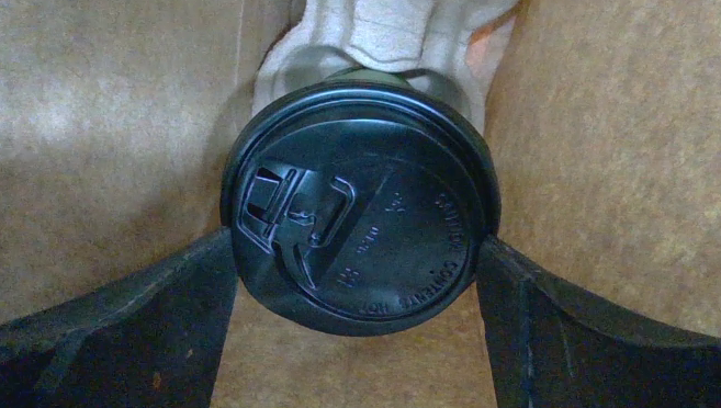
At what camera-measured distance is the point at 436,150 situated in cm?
12.9

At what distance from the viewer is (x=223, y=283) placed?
135 mm

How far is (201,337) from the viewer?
0.389 ft

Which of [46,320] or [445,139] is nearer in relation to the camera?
[46,320]

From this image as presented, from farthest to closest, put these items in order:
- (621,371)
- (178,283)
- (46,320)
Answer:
(178,283) > (46,320) > (621,371)

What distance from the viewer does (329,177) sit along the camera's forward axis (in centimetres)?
13.4

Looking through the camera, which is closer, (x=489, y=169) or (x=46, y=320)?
(x=46, y=320)

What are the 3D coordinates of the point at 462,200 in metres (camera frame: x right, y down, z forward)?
(0.029, -0.001, 0.133)

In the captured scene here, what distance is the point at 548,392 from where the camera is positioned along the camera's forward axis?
85 millimetres

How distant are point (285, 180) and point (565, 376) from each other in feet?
0.286

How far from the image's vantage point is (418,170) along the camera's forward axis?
0.131 metres

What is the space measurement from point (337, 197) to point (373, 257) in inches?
0.82

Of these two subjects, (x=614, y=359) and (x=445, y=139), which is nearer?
(x=614, y=359)

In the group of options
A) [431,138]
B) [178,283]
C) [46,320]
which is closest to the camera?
[46,320]

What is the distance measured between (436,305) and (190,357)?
0.070 metres

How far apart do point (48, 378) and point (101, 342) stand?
12 mm

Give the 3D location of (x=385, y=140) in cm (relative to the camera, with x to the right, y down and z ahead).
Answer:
(0.7, -1.8, 12.9)

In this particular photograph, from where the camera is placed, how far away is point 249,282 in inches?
5.73

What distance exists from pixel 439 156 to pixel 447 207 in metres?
0.015

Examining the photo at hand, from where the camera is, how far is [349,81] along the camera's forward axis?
131 millimetres

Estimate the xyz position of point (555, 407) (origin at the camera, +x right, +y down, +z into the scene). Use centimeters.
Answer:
(3.4, 3.5, 8.1)

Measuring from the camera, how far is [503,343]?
0.376 feet

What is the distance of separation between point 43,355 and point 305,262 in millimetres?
82
